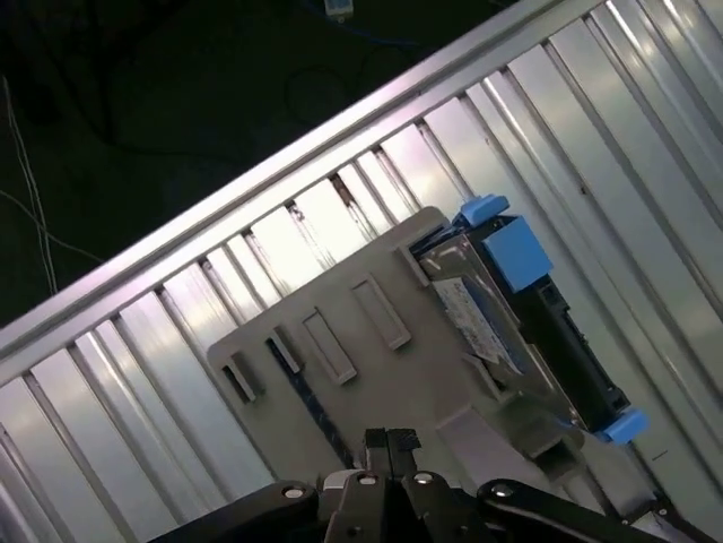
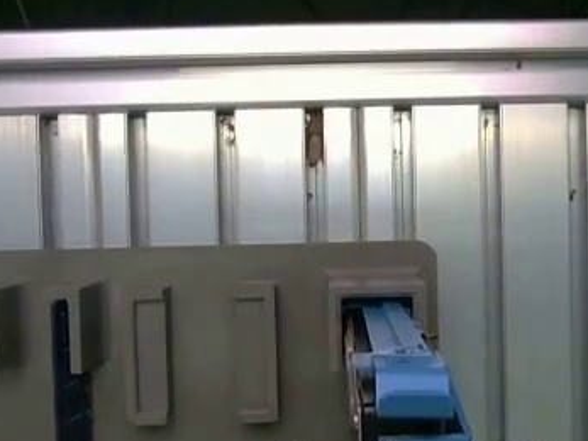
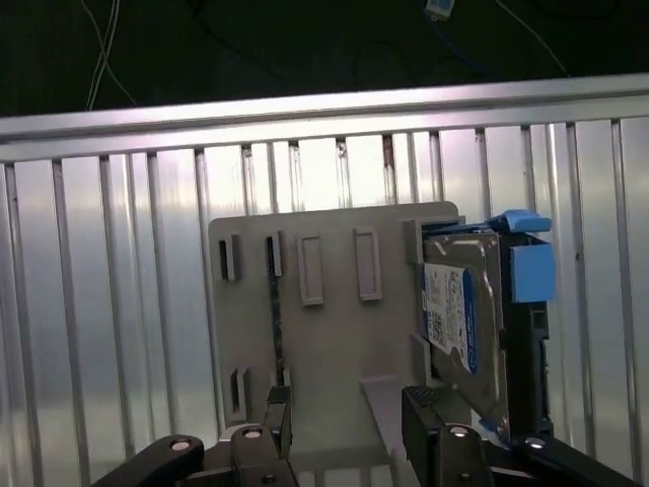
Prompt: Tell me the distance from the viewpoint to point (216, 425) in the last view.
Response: 33.8 cm

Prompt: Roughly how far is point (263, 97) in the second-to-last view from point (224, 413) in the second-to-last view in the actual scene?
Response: 14.1 cm

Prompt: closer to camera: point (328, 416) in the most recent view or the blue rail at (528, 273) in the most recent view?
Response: the blue rail at (528, 273) in the most recent view

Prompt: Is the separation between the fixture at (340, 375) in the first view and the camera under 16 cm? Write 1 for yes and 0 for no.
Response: 0

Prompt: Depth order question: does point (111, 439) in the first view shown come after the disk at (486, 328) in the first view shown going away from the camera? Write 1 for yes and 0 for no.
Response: 1

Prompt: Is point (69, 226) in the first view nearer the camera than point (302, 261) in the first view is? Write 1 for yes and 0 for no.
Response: 0

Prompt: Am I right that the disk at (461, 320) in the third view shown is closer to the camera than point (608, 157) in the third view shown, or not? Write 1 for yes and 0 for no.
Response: 1

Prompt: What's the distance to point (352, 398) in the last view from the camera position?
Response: 33.4 cm

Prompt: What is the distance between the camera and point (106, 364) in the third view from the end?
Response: 34.0 cm

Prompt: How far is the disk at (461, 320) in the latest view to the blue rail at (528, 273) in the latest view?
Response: 6.2 cm

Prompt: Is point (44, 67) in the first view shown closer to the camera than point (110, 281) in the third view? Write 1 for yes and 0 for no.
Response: 0

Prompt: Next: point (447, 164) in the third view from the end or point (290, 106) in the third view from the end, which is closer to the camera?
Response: point (447, 164) in the third view from the end

